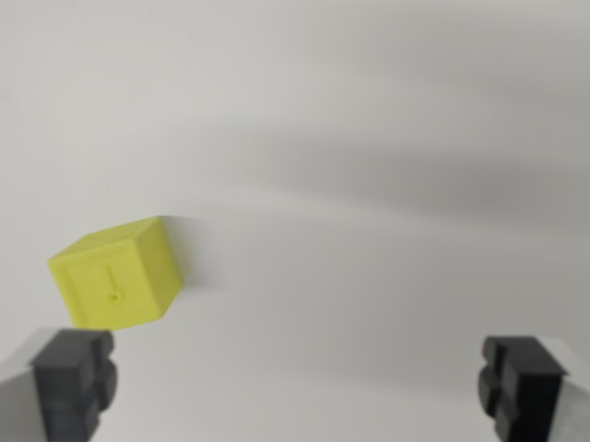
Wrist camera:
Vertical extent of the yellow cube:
5.1 cm
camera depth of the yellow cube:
27.8 cm
